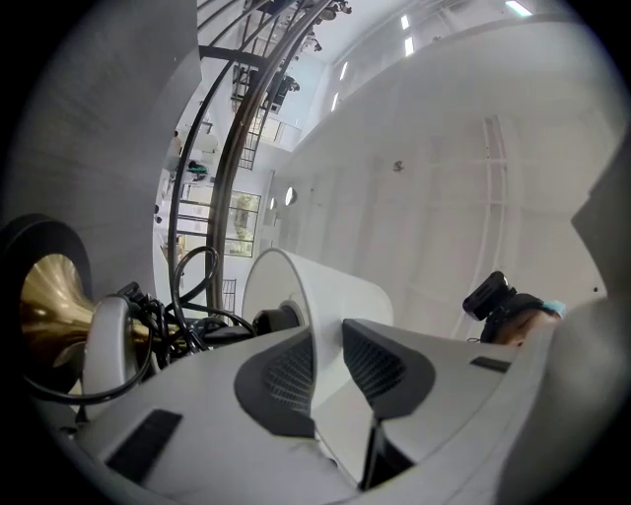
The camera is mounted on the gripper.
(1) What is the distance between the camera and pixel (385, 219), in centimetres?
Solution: 275.4
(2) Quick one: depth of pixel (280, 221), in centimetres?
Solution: 707.3
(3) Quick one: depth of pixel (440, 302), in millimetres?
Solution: 1757
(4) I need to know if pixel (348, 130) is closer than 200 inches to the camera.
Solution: Yep.
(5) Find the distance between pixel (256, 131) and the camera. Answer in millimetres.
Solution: 4186
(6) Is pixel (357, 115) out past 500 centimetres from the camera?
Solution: Nope.
